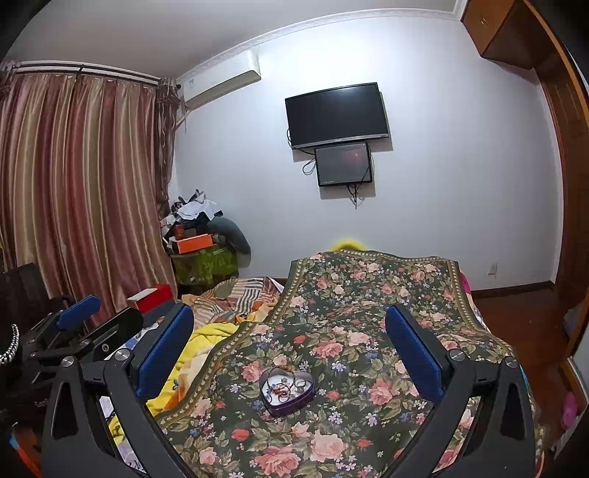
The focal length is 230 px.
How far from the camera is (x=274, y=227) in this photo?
6.240 feet

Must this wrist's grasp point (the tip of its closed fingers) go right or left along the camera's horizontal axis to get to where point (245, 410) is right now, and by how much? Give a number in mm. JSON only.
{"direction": "left", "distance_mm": 74}

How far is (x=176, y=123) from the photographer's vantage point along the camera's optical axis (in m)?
2.04

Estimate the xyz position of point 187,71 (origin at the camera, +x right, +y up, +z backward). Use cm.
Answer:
(-108.3, 186.7, -177.3)

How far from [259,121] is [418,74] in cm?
137.5

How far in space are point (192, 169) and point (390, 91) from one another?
1944 mm

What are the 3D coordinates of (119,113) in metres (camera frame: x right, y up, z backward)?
(-1.554, 1.202, -1.416)

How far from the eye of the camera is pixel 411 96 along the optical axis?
4.025 feet

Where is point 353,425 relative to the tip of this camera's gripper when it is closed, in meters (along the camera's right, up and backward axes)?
(0.104, -0.254, -0.135)

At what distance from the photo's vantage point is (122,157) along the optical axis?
150.8 centimetres

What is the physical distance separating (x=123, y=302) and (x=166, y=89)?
2.17 m

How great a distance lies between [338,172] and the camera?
152.8cm

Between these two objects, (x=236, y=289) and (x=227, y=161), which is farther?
(x=227, y=161)

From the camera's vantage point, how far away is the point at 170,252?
176.5 centimetres

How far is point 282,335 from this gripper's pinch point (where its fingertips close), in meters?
0.46

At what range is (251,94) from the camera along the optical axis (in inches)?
66.40

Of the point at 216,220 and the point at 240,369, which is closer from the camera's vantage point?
the point at 240,369

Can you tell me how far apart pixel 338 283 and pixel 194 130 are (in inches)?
81.56

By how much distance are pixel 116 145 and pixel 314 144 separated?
1.71m

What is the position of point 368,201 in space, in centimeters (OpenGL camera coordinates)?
(59.3, 30.6, -156.7)

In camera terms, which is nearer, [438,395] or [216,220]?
[438,395]

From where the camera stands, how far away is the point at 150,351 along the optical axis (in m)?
0.07

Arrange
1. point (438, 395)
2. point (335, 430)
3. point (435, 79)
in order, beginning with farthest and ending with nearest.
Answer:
point (435, 79), point (335, 430), point (438, 395)

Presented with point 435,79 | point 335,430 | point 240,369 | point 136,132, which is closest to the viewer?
point 335,430

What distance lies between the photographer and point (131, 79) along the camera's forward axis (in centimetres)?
142.7

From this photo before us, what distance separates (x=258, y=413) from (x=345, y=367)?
185mm

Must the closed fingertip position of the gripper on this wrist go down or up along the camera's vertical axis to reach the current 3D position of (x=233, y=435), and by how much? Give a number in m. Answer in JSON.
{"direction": "down", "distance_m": 0.270}
